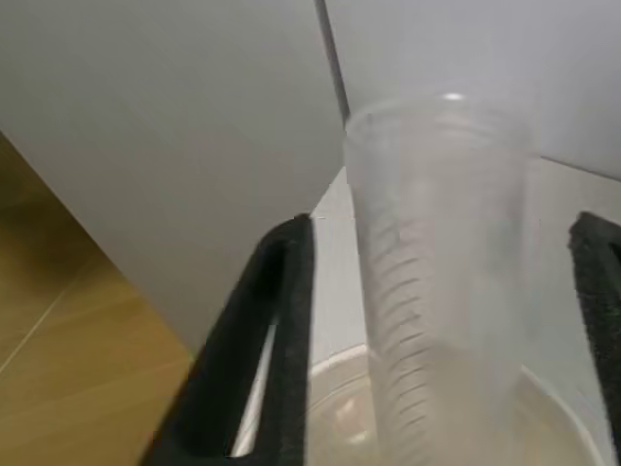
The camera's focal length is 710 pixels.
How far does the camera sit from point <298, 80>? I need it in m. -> Estimated at 0.360 m.
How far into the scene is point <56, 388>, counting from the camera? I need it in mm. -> 1156 mm or so.
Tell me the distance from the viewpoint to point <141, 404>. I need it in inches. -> Close to 43.4 in.
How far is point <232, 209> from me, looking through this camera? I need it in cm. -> I'd estimate 54.6 cm.
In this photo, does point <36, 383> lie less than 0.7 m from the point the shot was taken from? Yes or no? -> No
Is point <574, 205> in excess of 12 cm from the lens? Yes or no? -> Yes
